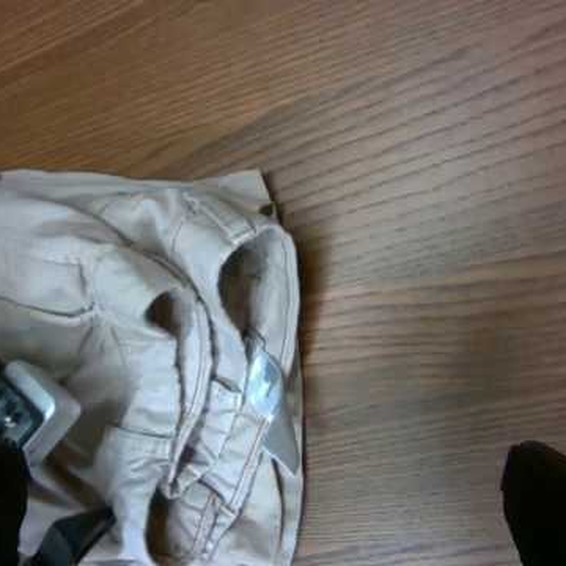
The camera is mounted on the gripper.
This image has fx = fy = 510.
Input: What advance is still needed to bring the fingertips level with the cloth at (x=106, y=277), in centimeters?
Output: ~18.3 centimeters.
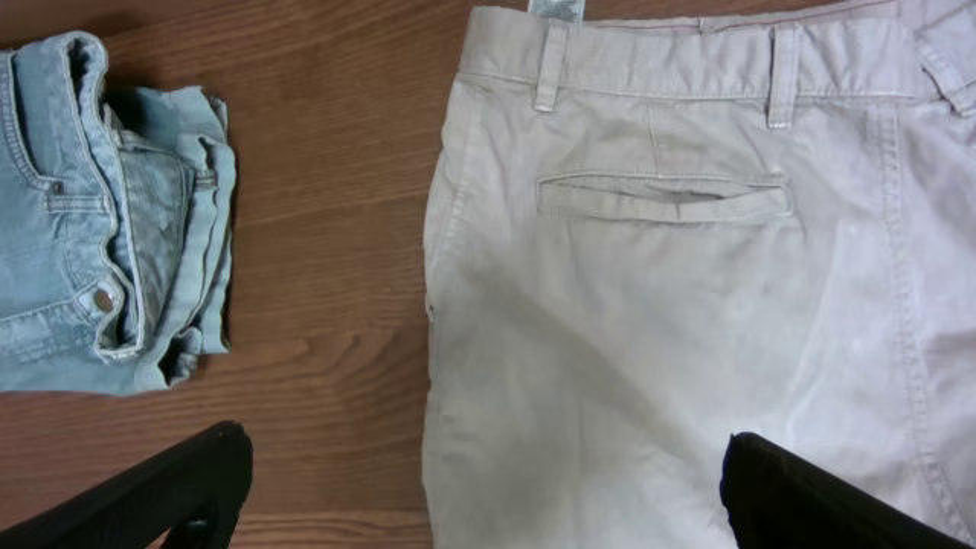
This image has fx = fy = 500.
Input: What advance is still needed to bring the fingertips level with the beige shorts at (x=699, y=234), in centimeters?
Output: ~21.8 centimeters.
